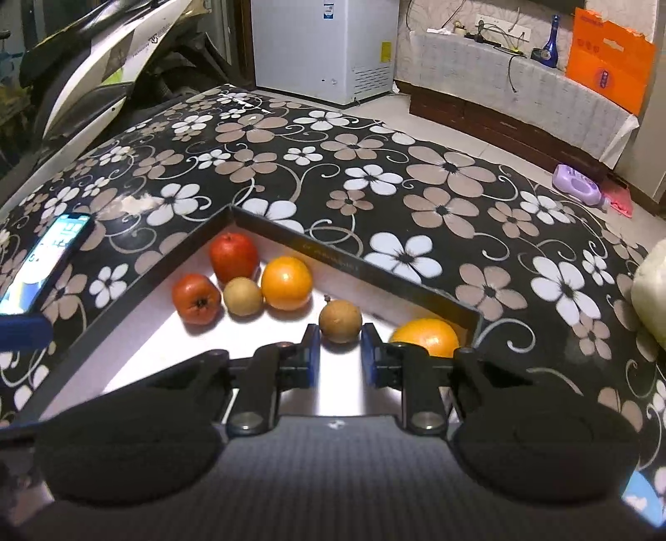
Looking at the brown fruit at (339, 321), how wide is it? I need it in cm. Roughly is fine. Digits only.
2
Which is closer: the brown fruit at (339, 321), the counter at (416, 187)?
brown fruit
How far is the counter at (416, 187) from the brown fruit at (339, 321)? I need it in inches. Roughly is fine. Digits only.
8
